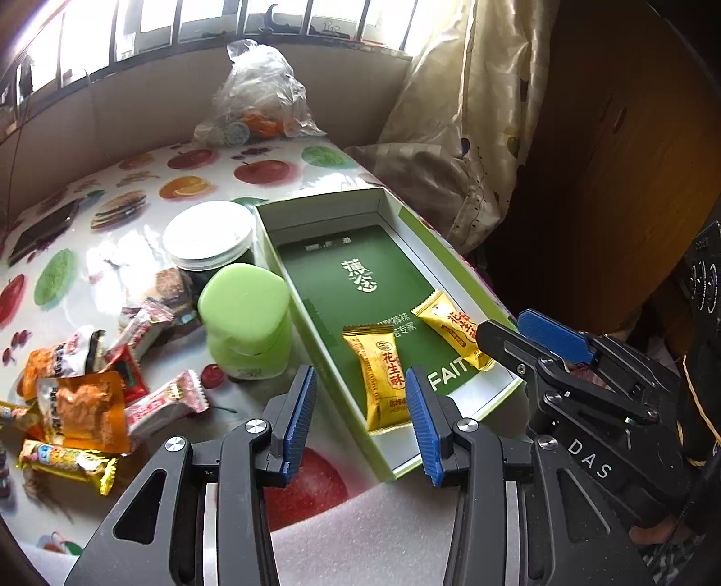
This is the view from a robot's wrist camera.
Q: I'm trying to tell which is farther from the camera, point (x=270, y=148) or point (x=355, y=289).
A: Point (x=270, y=148).
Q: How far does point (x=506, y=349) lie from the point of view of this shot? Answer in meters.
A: About 0.127 metres.
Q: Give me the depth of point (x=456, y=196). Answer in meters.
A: About 0.594 metres.
